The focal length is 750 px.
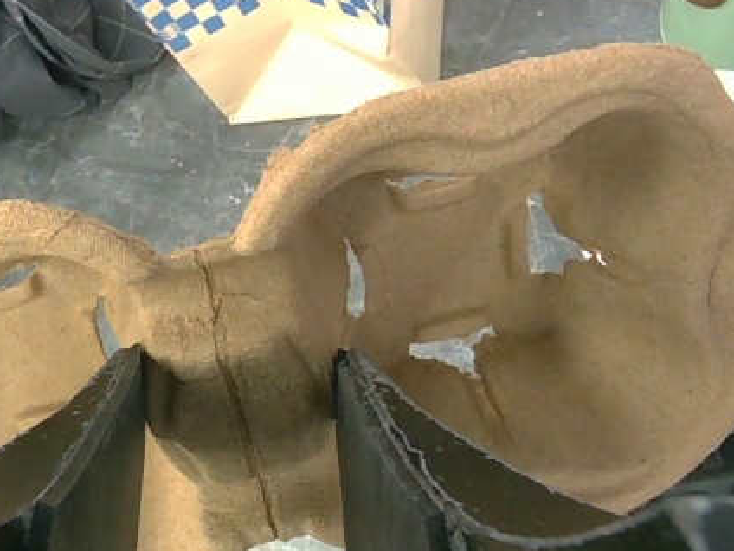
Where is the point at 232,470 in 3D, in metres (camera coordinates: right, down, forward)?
(-0.027, 0.039, 0.147)

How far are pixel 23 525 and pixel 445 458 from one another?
50mm

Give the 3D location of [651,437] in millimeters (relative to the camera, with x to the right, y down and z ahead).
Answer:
(58, 34, 167)

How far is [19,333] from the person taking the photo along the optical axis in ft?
0.493

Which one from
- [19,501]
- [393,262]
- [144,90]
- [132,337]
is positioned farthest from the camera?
[144,90]

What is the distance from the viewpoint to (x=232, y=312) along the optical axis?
0.434 feet

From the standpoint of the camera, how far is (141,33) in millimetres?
567

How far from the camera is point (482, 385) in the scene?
18.2 centimetres

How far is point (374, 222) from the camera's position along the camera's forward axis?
0.155 meters

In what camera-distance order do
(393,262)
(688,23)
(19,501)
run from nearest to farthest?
(19,501), (393,262), (688,23)

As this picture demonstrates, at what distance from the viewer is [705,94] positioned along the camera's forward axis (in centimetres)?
13.7

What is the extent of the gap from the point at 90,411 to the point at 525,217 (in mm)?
102

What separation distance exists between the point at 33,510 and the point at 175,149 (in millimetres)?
513

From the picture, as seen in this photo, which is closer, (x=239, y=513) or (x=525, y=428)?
(x=239, y=513)

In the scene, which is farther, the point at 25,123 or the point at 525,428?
the point at 25,123

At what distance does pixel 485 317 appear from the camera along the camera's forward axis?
178 mm

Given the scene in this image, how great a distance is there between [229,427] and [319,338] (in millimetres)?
24

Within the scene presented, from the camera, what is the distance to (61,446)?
0.290 ft

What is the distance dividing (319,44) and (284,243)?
0.367 meters

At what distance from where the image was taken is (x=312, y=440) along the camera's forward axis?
0.149 m

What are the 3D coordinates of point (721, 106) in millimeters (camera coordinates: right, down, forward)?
(60, -29, 139)

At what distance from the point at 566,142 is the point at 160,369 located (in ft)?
0.307
